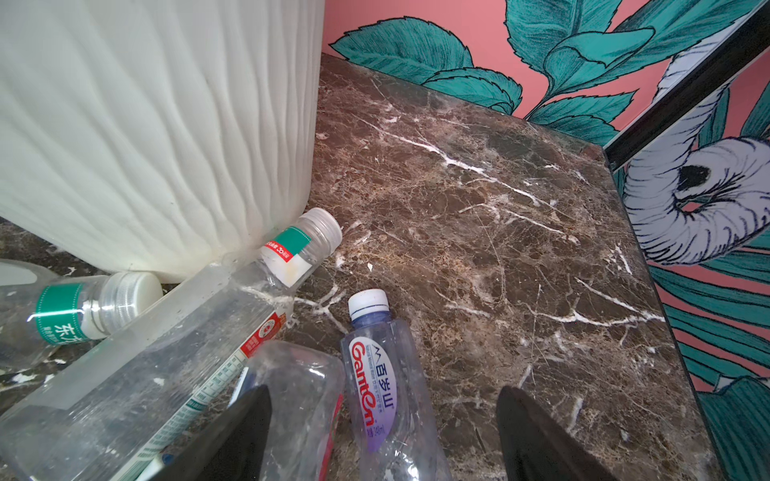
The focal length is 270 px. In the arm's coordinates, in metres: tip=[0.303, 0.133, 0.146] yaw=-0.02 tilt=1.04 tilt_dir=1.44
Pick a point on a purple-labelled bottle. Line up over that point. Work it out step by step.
Purple-labelled bottle: pixel (381, 387)
Going straight down, the gripper lands at: (351, 416)
Gap right in the picture ≈ 0.017 m
Gap up in the picture ≈ 0.013 m
Picture right, in the arm's axes = (cos(yaw), sin(yaw)) = (cos(-0.02), sin(-0.02)) = (1.000, -0.020)
Picture up, in the arm's axes = (-sin(yaw), cos(yaw)) = (0.020, 1.000)
Move = gap right * picture right + gap up * picture up = 0.017 * (1.000, -0.020) + 0.013 * (0.020, 1.000) = (0.017, 0.013) m
New position = tip + move = (0.303, 0.133) + (0.017, 0.013) = (0.320, 0.146) m
Distance to move = sqrt(0.017^2 + 0.013^2) = 0.021 m
Already lined up (within 0.02 m)? 0.021 >= 0.02, so no
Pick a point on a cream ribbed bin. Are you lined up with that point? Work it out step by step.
Cream ribbed bin: pixel (145, 125)
Going straight down, the gripper lands at: (351, 416)
Gap right in the picture ≈ -0.097 m
Gap up in the picture ≈ 0.088 m
Picture right, in the arm's axes = (cos(yaw), sin(yaw)) = (cos(-0.02), sin(-0.02)) = (1.000, -0.020)
Picture up, in the arm's axes = (-sin(yaw), cos(yaw)) = (0.020, 1.000)
Move = gap right * picture right + gap up * picture up = -0.097 * (1.000, -0.020) + 0.088 * (0.020, 1.000) = (-0.095, 0.090) m
New position = tip + move = (0.303, 0.133) + (-0.095, 0.090) = (0.208, 0.223) m
Distance to move = sqrt((-0.095)^2 + 0.090^2) = 0.131 m
Lined up (within 0.02 m)? 0.131 >= 0.02, so no
